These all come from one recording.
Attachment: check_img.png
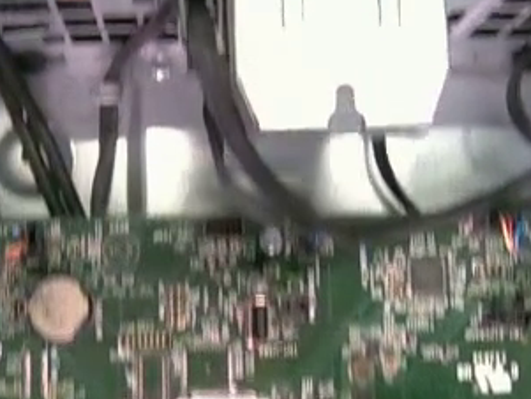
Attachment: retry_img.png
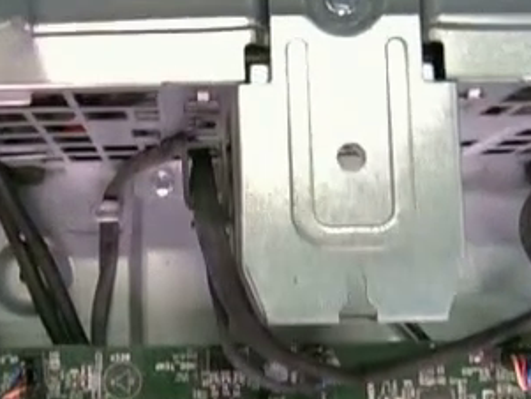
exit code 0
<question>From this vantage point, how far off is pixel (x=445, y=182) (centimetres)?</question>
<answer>15.7 cm</answer>
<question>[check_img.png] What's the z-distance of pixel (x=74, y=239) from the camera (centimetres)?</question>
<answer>23.0 cm</answer>
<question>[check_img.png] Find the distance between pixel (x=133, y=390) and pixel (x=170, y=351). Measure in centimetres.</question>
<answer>1.8 cm</answer>
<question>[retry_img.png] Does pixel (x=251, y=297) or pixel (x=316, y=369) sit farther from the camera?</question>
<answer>pixel (x=316, y=369)</answer>
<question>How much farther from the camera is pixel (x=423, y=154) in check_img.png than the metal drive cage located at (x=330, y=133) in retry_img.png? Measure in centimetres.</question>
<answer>10.4 cm</answer>
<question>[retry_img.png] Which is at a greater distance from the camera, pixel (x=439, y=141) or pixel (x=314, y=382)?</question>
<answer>pixel (x=314, y=382)</answer>
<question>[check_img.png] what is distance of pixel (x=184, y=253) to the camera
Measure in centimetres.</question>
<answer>23.3 cm</answer>
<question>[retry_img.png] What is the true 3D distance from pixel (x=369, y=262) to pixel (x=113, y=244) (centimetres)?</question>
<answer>11.7 cm</answer>
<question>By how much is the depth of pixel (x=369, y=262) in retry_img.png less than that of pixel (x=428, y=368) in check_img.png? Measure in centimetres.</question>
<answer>8.4 cm</answer>
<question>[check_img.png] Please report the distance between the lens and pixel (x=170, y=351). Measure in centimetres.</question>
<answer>22.8 cm</answer>
